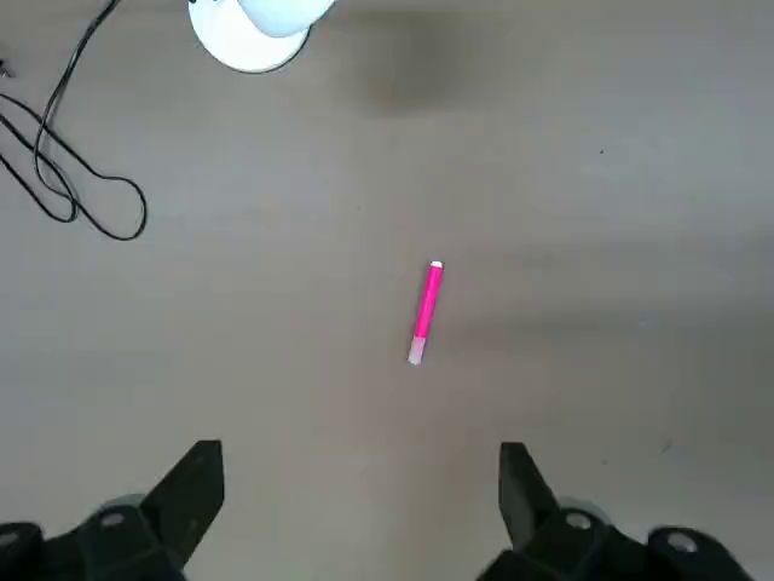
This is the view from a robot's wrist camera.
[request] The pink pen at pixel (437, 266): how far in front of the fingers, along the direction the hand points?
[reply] About 425mm
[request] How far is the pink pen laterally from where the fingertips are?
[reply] Right 59mm
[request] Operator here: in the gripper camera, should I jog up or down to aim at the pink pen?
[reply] Up
